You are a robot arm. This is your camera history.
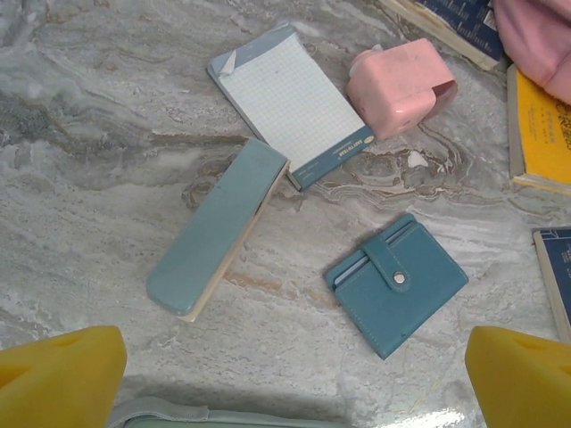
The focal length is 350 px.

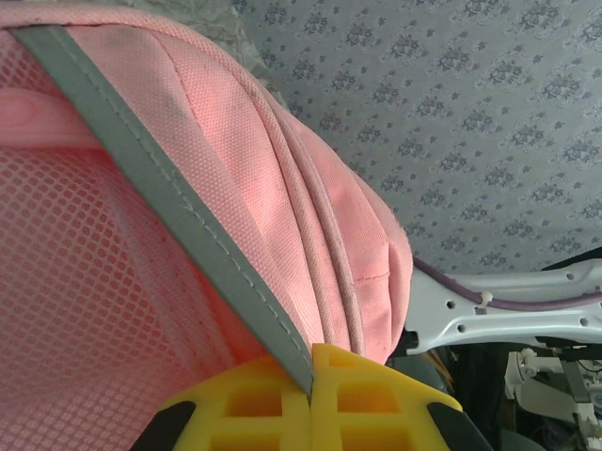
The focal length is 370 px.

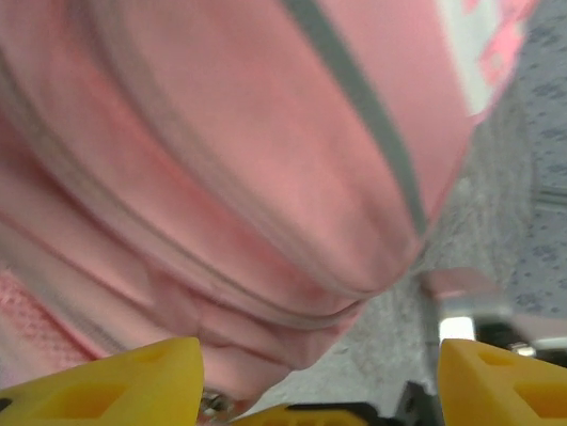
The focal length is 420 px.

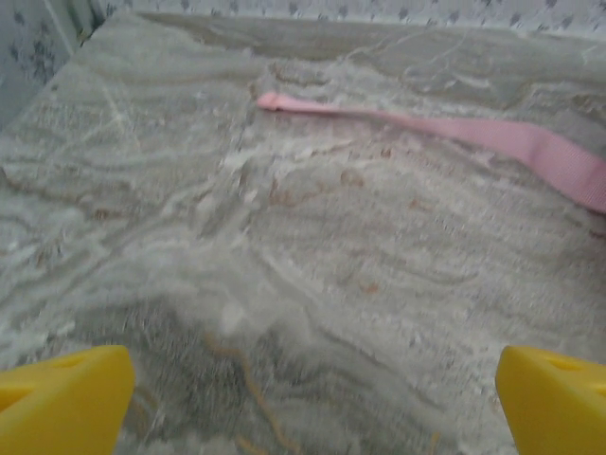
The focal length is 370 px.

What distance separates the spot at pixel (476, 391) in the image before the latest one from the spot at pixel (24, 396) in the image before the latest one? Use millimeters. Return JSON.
{"value_mm": 72}
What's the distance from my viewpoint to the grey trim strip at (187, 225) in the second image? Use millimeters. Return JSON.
{"value_mm": 69}
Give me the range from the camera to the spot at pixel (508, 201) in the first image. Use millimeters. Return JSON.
{"value_mm": 355}
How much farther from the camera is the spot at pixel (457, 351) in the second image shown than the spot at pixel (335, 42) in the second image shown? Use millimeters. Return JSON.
{"value_mm": 408}
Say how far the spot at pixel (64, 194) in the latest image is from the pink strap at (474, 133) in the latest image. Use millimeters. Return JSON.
{"value_mm": 262}
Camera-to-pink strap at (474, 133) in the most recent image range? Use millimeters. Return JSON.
{"value_mm": 251}
